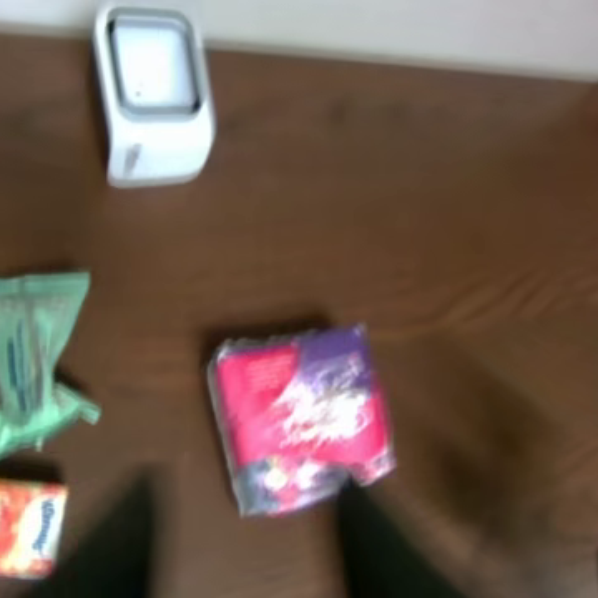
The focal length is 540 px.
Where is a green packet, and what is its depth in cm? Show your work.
Location: (25, 306)
Edge pixels: (27, 277), (36, 444)
Size in pixels = sqrt((36 - 27)^2 + (444 - 277)^2) = 167 px
True size ≈ 11.7 cm
Depth = focal length * true size / size in pixels = 540 * 11.7 / 167 = 37.8 cm
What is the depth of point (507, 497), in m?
0.506
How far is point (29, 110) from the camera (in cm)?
46.5
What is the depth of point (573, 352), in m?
0.609
